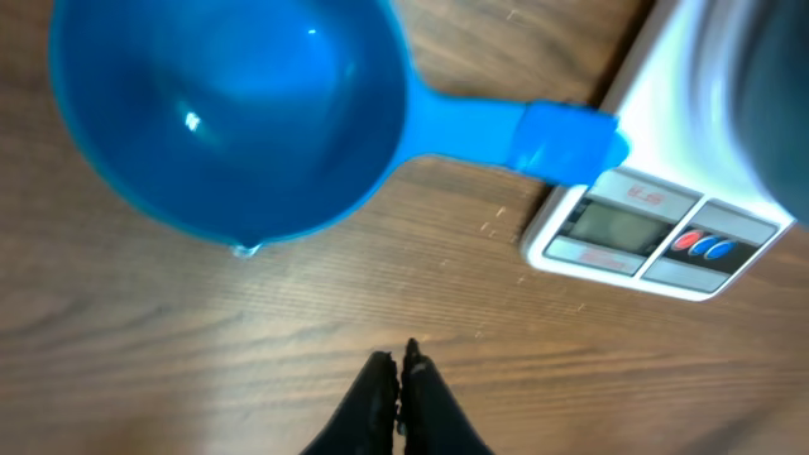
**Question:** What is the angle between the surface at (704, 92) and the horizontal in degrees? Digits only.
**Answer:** 83

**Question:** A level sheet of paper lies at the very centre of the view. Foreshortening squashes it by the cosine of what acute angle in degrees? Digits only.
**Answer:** 32

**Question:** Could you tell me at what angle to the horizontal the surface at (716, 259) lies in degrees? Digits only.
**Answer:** 7

